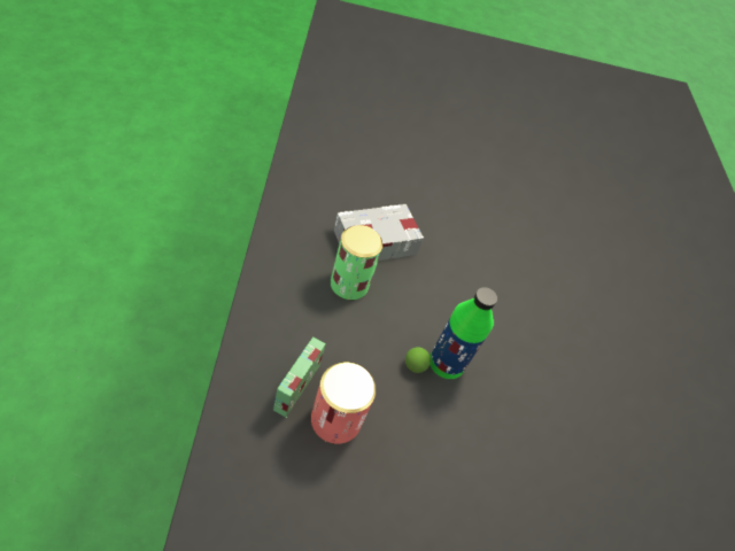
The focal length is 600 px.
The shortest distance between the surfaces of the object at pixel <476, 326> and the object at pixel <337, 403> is 0.15 m.
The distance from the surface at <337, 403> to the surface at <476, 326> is 0.23 m.
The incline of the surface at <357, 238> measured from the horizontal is 0°.
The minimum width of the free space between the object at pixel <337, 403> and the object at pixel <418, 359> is 0.10 m.
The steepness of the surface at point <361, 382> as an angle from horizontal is 0°.
